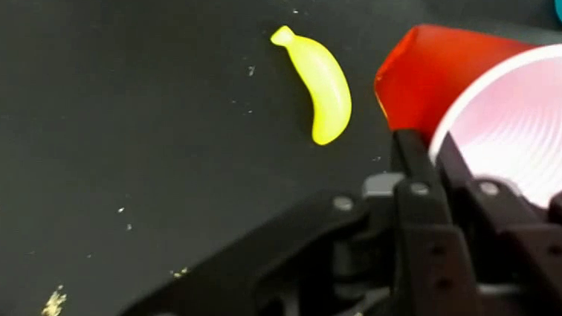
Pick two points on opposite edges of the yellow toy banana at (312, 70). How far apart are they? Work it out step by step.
Physical size ~ 8.5 cm
Edges: (297, 35), (340, 135)
Size in pixels = sqrt((340 - 297)**2 + (135 - 35)**2) = 109 px
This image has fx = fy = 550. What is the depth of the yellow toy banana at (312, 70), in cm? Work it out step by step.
Depth = focal length * physical size / size in pixels = 550 * 8.5 / 109 = 42.9 cm
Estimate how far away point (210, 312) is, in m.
0.088
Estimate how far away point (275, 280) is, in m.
0.098
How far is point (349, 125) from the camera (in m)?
0.445
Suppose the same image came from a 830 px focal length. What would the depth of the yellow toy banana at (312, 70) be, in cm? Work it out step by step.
Depth = focal length * physical size / size in pixels = 830 * 8.5 / 109 = 64.7 cm
